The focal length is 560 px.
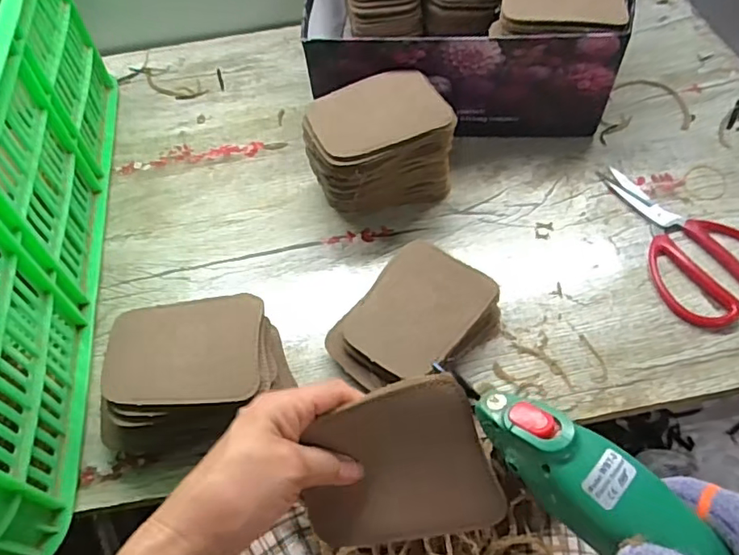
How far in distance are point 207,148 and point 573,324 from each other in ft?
1.451

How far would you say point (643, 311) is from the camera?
0.481m

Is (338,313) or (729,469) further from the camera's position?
(729,469)

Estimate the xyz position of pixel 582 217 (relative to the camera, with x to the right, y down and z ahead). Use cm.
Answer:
(21.0, -5.9, 54.8)

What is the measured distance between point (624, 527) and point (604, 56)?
441 millimetres

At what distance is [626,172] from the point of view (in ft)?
1.901

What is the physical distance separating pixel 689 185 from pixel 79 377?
602 mm

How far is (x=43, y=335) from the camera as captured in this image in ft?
1.393

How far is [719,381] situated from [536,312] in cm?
14.9

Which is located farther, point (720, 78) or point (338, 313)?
point (720, 78)

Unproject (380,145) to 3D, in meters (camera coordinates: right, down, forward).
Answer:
(0.010, -0.116, 0.493)

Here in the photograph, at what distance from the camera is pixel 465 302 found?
45.6 centimetres

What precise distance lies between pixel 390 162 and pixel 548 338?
0.208 metres

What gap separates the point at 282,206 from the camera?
1.921 ft

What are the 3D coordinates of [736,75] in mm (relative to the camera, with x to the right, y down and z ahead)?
(424, -233, 645)

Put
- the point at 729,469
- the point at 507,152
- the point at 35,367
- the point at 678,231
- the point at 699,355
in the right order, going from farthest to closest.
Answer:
the point at 729,469 > the point at 507,152 > the point at 678,231 > the point at 699,355 > the point at 35,367

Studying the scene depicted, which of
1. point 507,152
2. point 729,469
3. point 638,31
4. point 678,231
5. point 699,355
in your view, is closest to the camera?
point 699,355

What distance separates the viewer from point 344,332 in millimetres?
457

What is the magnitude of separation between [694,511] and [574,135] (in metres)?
0.443

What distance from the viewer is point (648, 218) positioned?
53.7cm

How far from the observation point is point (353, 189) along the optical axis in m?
0.515

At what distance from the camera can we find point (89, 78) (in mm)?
634
